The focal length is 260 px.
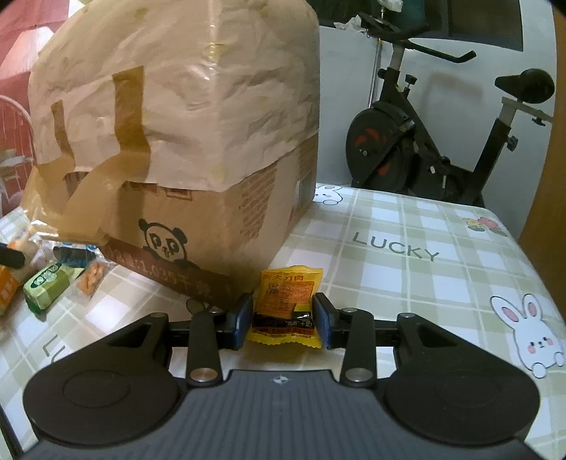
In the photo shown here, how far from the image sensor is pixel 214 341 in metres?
0.074

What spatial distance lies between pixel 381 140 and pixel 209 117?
3.938ft

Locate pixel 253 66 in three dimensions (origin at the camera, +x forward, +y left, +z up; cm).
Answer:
(12.0, 1.4, 8.9)

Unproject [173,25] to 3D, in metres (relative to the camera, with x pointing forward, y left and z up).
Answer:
(0.087, 0.050, 0.098)

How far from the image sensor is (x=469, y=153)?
951 millimetres

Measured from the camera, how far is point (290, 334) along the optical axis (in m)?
0.140

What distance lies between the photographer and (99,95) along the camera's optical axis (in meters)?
0.121

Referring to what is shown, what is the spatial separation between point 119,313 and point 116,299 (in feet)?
0.059

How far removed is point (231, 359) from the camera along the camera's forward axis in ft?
0.478

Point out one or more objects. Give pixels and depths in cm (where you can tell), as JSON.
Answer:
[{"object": "exercise bike", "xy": [420, 128], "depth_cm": 93.6}, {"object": "box", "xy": [184, 219], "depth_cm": 14.7}, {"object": "green packet", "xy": [46, 287]}]

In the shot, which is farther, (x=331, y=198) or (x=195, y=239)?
(x=331, y=198)

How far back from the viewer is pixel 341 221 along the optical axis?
0.959 ft

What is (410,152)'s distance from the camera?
1031 millimetres

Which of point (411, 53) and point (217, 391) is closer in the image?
point (217, 391)

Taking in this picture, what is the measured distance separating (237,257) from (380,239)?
0.165 metres

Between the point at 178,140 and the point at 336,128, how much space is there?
1460 mm

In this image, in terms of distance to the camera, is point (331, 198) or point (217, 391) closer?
point (217, 391)

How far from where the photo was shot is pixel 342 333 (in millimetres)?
91
